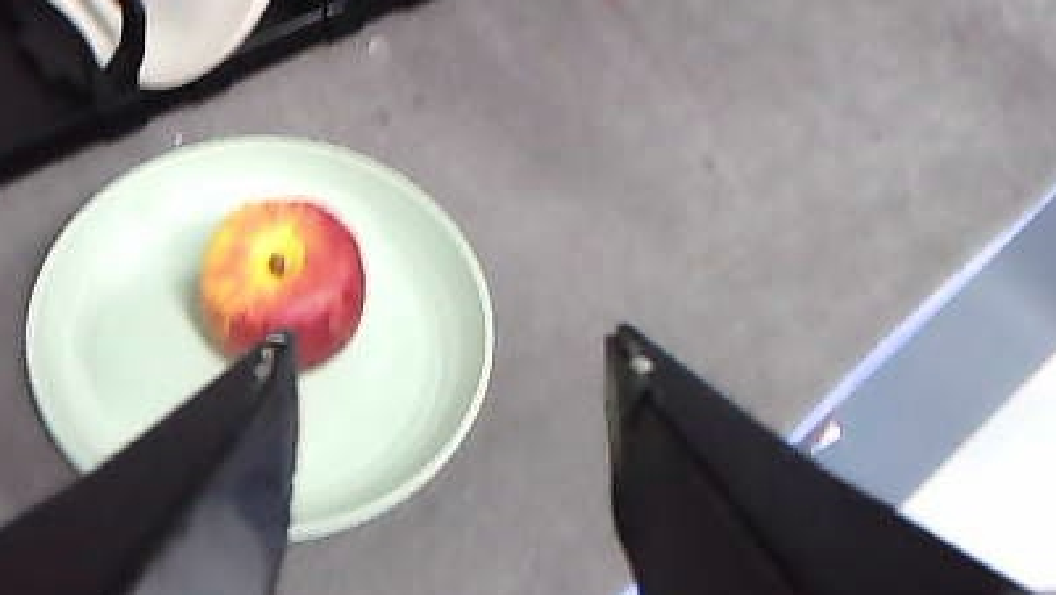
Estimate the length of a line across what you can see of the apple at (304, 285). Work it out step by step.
Real span ≈ 6.9 cm
Edge pixels: (201, 285), (364, 285)
Span in pixels = 364 - 201 = 163 px
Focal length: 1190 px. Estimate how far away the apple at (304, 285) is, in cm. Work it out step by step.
Distance = focal length · real span / span in pixels = 1190 · 6.9 / 163 = 50.4 cm
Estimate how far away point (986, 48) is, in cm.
77.5
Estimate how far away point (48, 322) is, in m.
0.51
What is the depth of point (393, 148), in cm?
63.6
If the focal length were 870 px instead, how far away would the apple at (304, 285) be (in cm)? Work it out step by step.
Distance = focal length · real span / span in pixels = 870 · 6.9 / 163 = 36.8 cm
